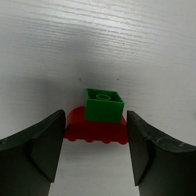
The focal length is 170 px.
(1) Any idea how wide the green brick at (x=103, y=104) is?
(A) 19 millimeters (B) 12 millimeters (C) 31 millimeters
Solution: C
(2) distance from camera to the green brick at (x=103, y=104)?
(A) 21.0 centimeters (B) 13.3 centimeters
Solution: B
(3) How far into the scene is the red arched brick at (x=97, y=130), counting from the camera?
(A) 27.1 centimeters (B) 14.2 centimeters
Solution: B
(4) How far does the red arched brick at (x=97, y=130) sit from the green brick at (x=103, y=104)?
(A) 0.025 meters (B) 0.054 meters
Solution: A
